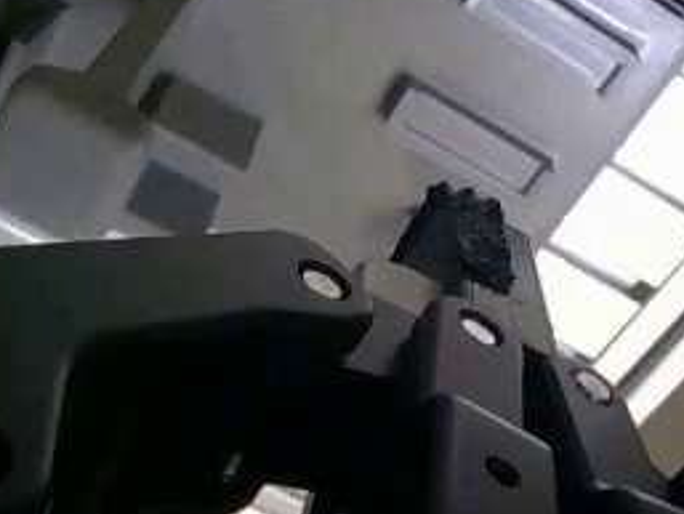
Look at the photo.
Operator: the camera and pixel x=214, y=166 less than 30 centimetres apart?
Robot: no
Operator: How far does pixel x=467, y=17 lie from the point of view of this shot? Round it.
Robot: 33 centimetres
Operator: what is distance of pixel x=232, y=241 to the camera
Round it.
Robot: 11 centimetres
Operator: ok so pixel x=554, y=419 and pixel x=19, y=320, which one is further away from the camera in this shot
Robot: pixel x=554, y=419
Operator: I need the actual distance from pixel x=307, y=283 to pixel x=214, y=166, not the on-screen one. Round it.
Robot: 26 centimetres
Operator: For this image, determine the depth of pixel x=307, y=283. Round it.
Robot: 11 centimetres
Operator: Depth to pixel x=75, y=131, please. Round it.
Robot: 21 centimetres
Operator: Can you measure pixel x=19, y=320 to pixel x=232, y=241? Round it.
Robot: 3 centimetres
